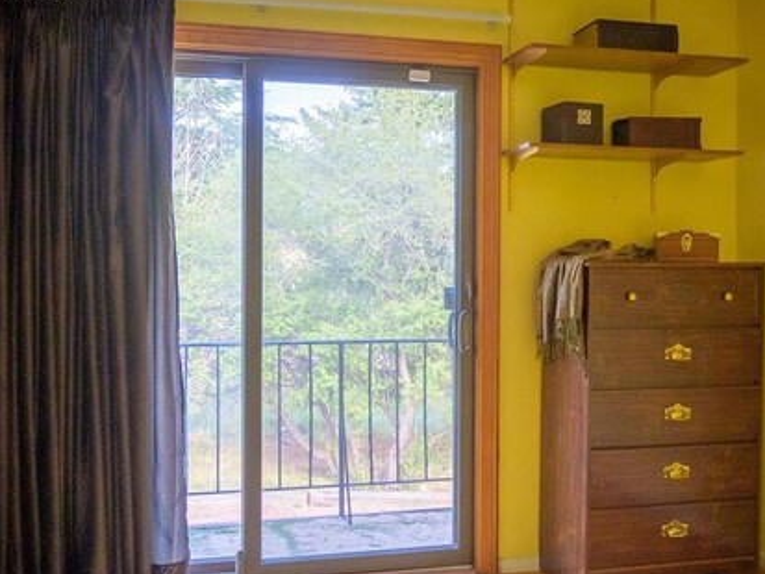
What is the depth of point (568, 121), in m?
3.512
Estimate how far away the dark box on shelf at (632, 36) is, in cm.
351.0
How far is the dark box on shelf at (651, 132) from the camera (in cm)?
356.3
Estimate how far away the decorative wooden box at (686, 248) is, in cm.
339.3
